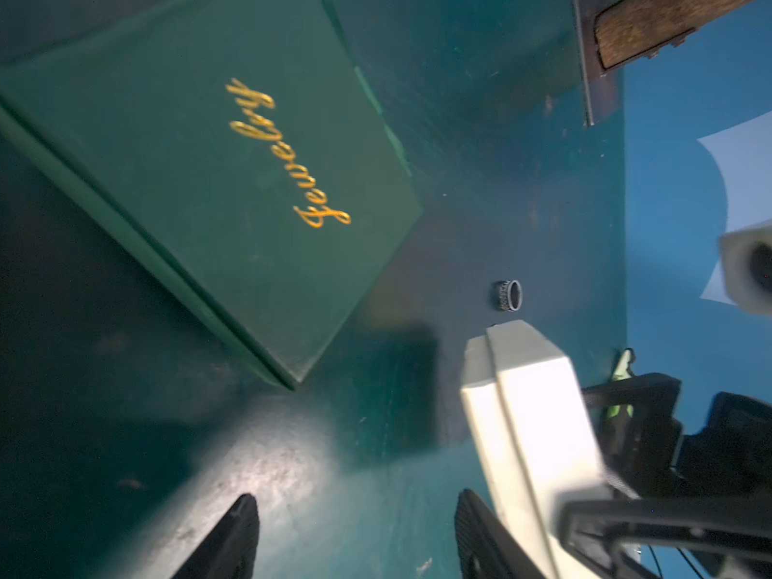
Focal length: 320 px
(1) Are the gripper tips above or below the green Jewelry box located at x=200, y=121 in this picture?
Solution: below
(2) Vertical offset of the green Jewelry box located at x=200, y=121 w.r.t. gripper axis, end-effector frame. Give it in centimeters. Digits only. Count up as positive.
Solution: 9.0
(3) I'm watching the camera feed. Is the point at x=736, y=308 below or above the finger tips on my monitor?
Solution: above
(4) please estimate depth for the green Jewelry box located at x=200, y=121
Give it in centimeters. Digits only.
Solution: 7.5
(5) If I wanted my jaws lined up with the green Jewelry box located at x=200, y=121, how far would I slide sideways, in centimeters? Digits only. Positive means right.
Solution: -3.7
